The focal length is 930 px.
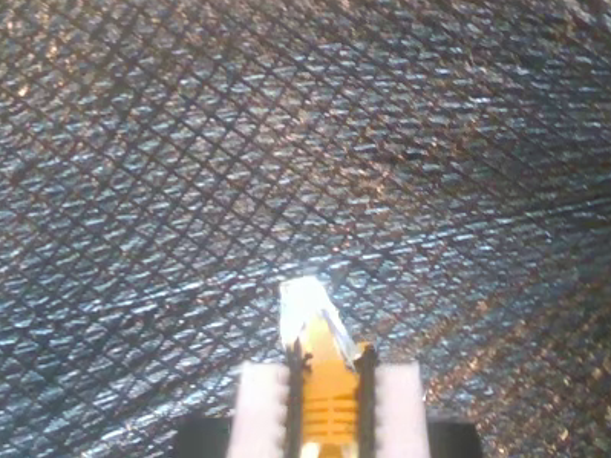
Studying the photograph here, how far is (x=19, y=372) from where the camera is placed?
36.0 cm

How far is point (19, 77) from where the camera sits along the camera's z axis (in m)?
0.358

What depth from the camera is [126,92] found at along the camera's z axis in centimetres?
36.1

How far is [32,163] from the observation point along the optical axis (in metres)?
0.360

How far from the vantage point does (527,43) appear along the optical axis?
37.4cm

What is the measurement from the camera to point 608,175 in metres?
0.379

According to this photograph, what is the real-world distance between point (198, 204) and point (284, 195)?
0.034 metres

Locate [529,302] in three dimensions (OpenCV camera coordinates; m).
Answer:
(0.090, 0.030, 0.376)

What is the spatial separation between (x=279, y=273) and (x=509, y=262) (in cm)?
9.3

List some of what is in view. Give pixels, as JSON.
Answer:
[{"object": "cable", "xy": [325, 412]}]

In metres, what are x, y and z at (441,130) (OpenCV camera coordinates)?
(0.055, -0.039, 0.372)

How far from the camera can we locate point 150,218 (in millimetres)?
363

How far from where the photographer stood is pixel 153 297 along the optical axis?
1.193ft

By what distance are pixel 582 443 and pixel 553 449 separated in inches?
0.48

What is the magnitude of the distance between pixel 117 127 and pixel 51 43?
4.0cm
